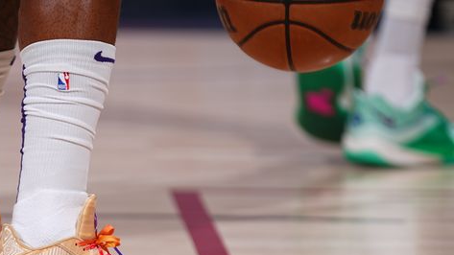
Operator: Measured side to side, is the white crew sock at (59, 133) larger than 0.055 metres? Reply YES or NO.
Robot: YES.
